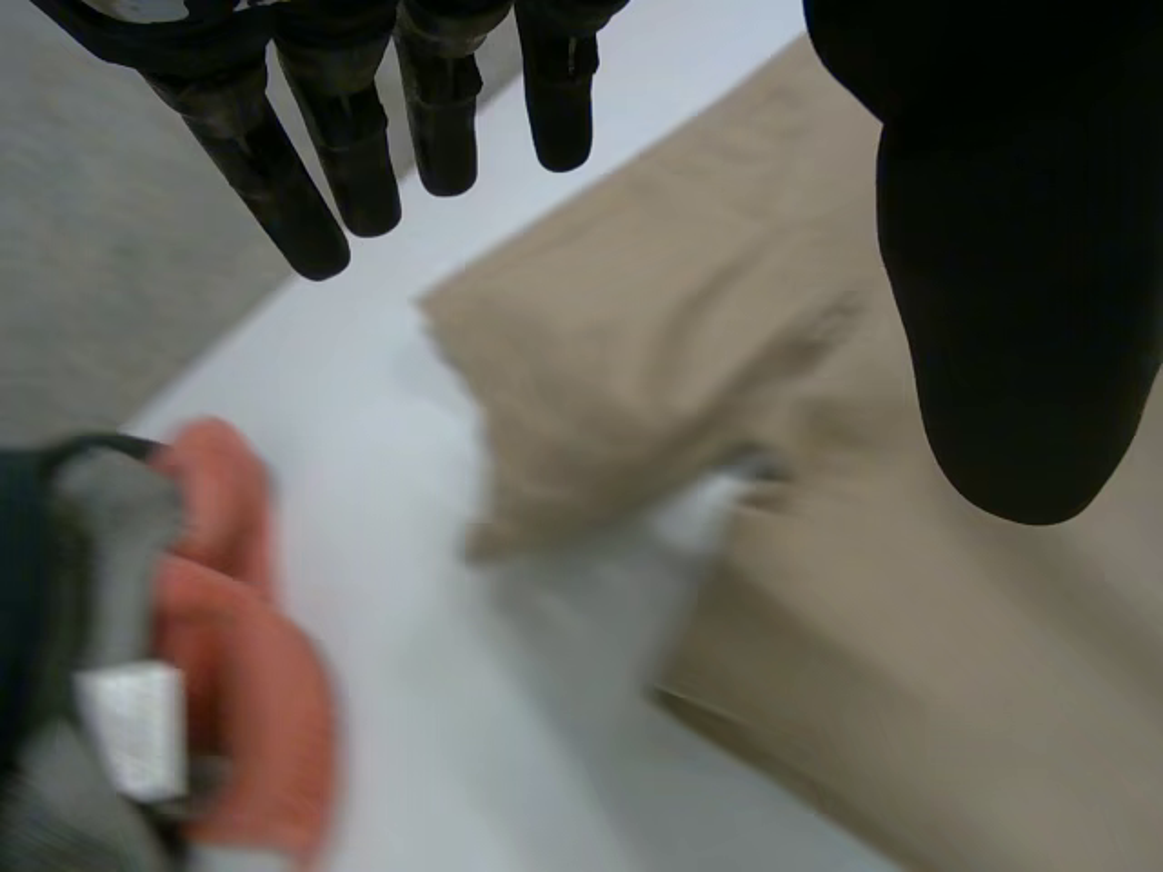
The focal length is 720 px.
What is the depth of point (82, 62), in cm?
48.3
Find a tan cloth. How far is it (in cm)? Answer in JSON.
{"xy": [938, 667], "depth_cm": 20.1}
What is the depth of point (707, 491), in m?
0.283
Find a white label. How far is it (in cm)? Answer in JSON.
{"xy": [131, 703], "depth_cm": 26.5}
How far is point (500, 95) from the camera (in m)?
0.676
